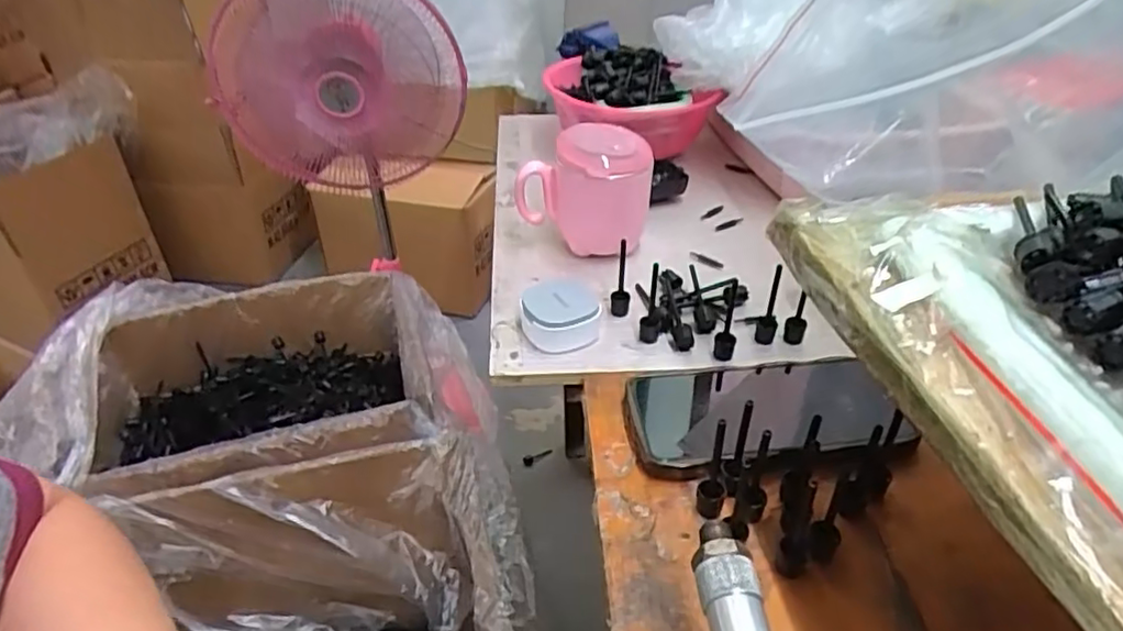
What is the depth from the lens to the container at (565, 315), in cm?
50.8
